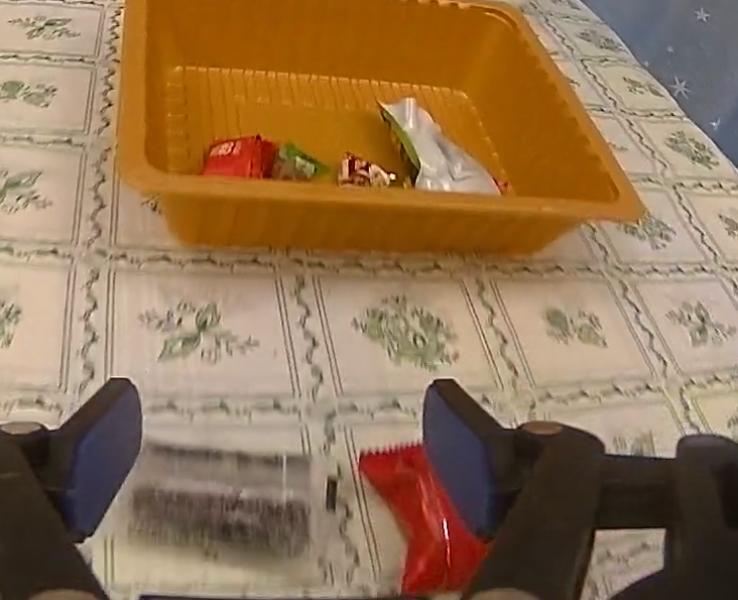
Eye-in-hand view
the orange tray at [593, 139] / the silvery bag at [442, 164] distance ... 0.092 metres
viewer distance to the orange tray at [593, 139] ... 0.419 metres
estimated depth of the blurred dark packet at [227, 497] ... 0.262 metres
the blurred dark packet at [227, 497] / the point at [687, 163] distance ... 0.459 metres
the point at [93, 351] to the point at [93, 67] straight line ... 0.225 metres
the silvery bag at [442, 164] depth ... 0.417 metres
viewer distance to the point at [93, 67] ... 0.444 metres
